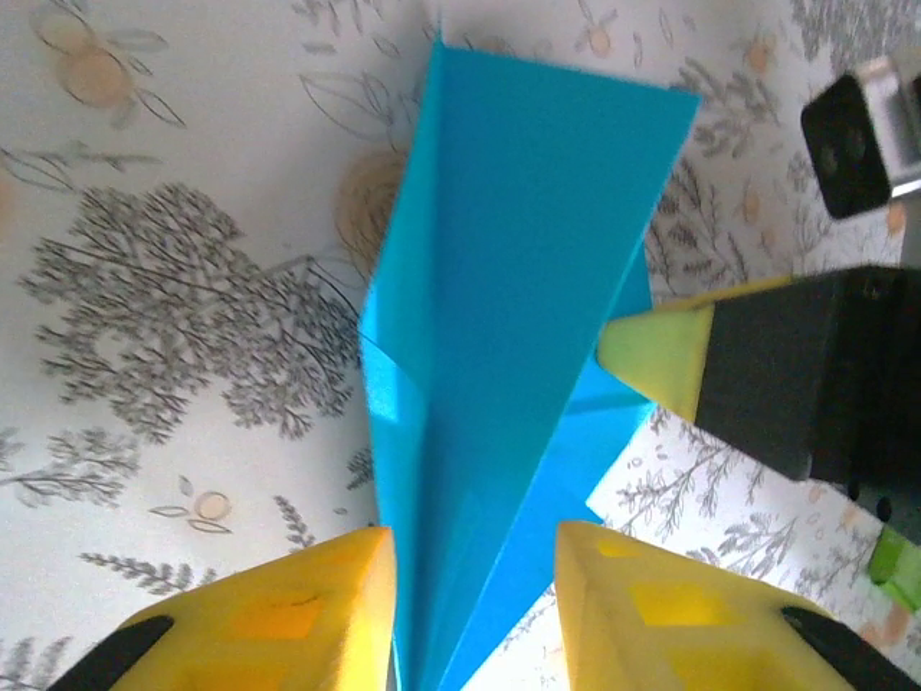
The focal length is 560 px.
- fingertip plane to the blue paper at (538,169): 6.2 cm
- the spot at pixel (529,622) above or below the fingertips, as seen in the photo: below
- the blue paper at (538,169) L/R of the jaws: right
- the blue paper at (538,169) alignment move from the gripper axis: right: 1.5 cm, up: 5.3 cm
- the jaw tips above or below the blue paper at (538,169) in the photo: below
